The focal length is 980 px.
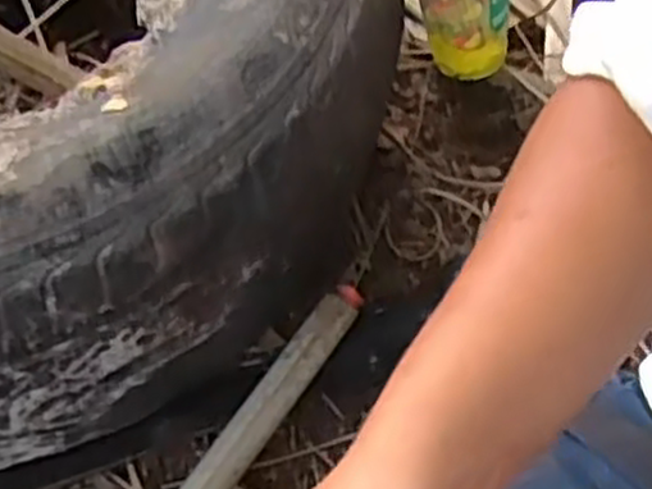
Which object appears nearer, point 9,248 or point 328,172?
point 9,248

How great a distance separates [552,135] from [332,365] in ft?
0.951

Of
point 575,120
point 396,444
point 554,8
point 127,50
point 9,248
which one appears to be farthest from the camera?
point 554,8

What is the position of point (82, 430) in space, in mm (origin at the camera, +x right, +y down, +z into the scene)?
(-136, 105, 580)

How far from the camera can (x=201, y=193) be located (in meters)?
0.502

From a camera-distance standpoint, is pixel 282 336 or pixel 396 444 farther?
pixel 282 336

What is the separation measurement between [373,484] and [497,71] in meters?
0.551

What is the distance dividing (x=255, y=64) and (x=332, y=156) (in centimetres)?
6.8

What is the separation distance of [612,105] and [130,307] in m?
0.263

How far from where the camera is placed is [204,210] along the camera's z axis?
0.500m

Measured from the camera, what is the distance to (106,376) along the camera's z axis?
1.751ft

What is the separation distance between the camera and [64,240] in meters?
0.481

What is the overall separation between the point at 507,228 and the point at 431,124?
451 millimetres

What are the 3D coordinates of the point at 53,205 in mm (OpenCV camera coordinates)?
(-129, -19, 484)

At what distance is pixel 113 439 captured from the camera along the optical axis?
60.6 centimetres

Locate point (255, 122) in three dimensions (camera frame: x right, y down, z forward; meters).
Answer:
(-0.036, -0.064, 0.518)

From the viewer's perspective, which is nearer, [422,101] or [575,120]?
[575,120]

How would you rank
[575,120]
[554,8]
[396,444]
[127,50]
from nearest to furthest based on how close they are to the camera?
[396,444] → [575,120] → [127,50] → [554,8]

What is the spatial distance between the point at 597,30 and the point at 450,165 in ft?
1.292

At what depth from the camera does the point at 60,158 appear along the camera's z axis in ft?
1.647

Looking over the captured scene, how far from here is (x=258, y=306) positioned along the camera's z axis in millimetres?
597

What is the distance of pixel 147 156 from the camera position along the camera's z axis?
0.502 m

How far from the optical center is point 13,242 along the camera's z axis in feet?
1.564
